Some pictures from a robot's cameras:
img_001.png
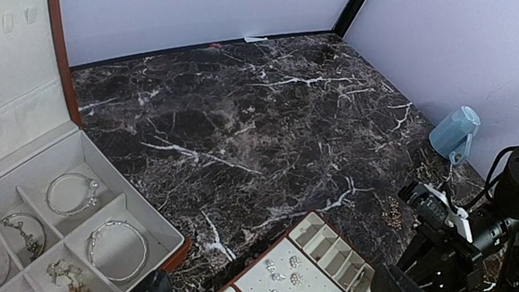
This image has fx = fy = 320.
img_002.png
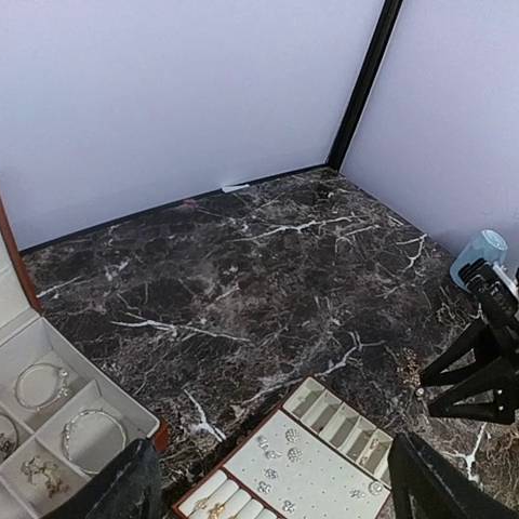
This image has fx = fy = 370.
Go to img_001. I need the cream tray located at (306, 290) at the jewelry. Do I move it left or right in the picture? left
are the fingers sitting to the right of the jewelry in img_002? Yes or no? yes
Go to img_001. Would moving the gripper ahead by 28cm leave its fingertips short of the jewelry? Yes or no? no
